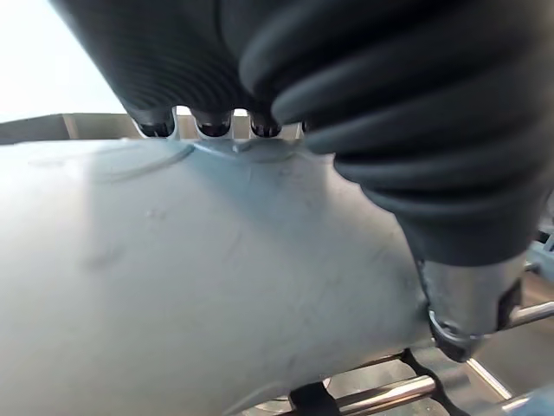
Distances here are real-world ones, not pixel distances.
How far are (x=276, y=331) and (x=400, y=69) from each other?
0.06m

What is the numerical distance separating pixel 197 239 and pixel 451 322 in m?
0.07

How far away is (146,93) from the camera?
65 mm

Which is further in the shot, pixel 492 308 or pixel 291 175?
pixel 291 175

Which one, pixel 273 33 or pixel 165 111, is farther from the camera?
pixel 165 111

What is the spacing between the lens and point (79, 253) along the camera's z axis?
0.203ft

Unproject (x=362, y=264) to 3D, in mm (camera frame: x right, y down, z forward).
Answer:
(23, 14, 76)

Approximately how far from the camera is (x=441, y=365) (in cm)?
11.4

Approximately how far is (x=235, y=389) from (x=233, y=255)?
0.103ft

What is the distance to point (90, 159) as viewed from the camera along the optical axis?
3.04 inches

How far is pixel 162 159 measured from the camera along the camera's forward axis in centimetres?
8.0

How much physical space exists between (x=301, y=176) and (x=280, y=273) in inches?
1.33

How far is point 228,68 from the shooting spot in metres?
0.06

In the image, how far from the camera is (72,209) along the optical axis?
0.07m

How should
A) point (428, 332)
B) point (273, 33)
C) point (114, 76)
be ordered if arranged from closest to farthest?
point (273, 33) < point (114, 76) < point (428, 332)

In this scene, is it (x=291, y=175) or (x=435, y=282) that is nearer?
(x=435, y=282)

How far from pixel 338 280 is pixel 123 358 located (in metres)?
0.05

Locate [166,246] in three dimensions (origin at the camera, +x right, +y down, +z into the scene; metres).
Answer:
(-0.030, 0.008, 0.067)

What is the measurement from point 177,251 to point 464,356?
0.280 feet

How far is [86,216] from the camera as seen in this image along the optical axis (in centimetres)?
6.7

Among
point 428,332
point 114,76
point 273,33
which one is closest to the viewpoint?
point 273,33

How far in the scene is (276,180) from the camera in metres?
0.08

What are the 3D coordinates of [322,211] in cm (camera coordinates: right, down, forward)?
(1.2, -0.1, 8.1)
